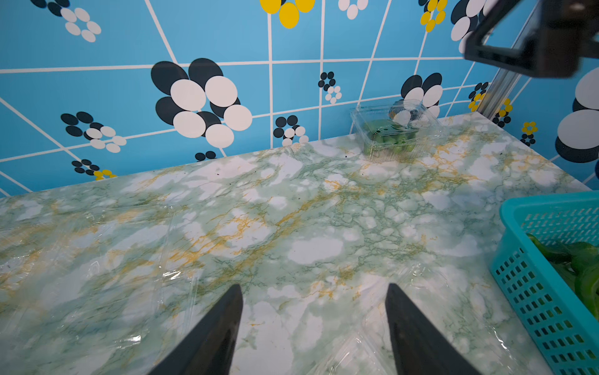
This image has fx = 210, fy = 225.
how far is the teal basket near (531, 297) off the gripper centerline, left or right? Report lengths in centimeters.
right by 25.1
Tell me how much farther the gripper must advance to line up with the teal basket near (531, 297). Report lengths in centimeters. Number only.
9.0
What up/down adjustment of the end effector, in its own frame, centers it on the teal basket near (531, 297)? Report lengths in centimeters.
down by 13.5
